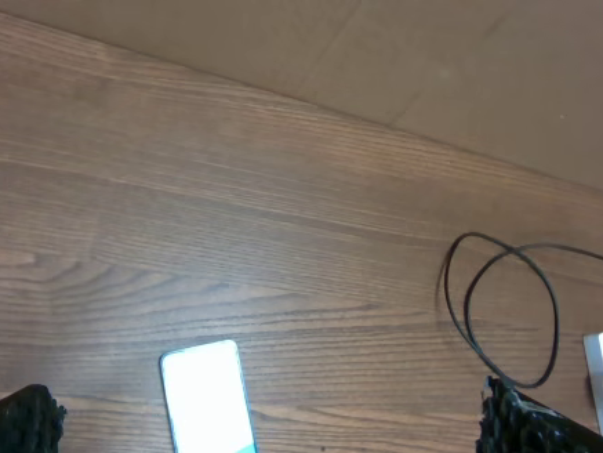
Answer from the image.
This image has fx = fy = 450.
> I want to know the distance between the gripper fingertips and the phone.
35.4 cm
